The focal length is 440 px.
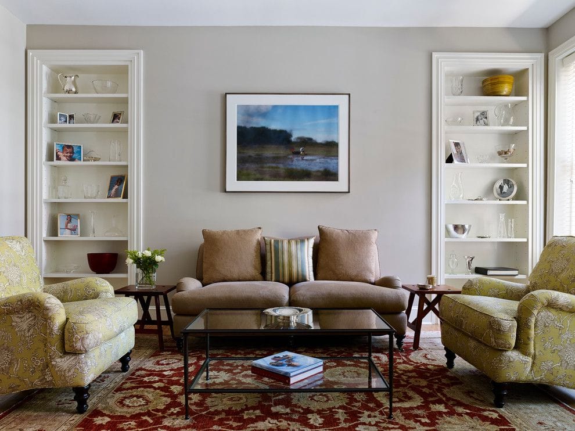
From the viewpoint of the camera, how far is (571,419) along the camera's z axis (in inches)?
87.2

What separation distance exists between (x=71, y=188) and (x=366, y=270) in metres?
3.12

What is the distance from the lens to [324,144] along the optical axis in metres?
4.42

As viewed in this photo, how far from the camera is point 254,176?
4.41m

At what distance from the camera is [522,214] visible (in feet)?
14.8

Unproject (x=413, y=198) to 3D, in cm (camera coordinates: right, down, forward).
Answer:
(126, -17, 443)

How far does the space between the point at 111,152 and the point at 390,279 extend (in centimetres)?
301

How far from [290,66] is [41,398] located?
11.4ft

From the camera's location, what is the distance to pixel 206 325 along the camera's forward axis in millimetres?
2414

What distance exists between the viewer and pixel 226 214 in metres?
4.42

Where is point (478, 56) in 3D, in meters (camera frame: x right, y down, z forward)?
(1.89, -1.57, 4.39)

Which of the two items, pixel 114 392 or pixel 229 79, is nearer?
pixel 114 392

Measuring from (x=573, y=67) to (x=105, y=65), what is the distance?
14.8 feet

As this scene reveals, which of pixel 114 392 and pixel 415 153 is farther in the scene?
pixel 415 153

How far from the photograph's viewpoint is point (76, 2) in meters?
3.95

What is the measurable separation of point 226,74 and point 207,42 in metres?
0.37

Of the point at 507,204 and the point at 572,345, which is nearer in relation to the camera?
the point at 572,345

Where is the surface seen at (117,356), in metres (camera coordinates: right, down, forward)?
(-1.03, 0.86, 2.70)

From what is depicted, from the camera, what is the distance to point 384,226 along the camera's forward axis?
4.43m

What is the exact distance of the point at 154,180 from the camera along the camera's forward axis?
440 centimetres

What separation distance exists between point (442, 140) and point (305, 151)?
4.50ft
